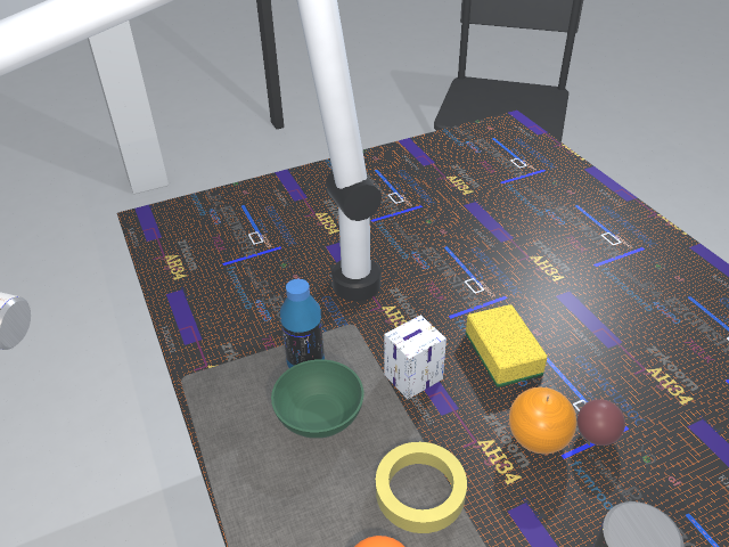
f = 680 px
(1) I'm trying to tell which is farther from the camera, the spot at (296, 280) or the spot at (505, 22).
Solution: The spot at (505, 22)
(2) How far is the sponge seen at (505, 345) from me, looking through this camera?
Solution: 93.8 centimeters
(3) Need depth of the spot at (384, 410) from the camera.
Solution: 90.6 centimeters
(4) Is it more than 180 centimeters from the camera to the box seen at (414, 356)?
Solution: No
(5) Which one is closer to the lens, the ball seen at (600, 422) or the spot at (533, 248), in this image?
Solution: The ball seen at (600, 422)
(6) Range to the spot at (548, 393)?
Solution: 83.0 centimeters
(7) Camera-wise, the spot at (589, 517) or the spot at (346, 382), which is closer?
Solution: The spot at (589, 517)
